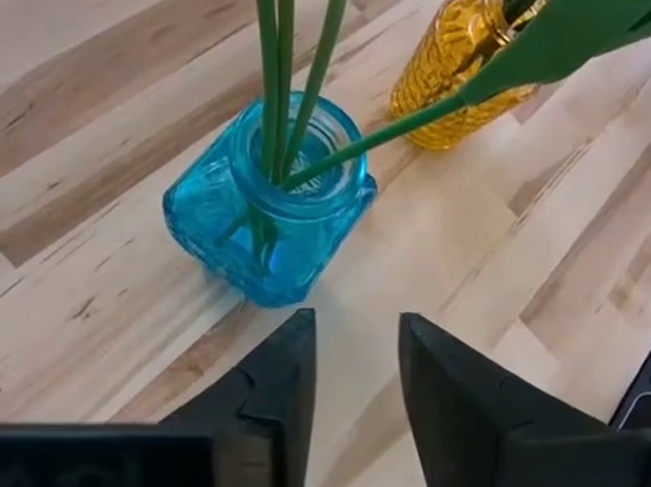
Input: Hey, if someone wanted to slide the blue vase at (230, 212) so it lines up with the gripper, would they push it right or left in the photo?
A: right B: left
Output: A
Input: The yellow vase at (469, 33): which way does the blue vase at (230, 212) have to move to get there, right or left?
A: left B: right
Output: B
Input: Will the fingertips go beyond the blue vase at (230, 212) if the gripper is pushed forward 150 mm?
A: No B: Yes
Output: B
